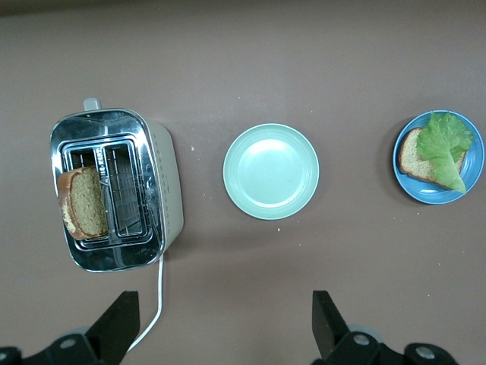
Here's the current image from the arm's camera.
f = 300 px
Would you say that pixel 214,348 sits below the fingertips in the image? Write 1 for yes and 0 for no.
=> 1.
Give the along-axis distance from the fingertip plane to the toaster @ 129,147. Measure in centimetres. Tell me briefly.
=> Something like 28.1 centimeters.
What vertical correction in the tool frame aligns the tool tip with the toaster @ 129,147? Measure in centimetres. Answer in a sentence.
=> It's 9.4 centimeters up.
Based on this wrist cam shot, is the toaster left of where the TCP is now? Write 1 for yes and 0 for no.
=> 1
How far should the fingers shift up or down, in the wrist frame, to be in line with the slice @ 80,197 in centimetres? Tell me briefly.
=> Approximately 2.4 centimeters up.
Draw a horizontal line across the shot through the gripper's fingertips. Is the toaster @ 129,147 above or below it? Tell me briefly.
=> The toaster @ 129,147 appears above the gripper's fingertips in the shot.
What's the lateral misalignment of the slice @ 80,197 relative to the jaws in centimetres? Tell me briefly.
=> Just about 22.6 centimeters to the left.
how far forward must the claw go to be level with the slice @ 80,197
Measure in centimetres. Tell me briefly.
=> Close to 25.5 centimeters.
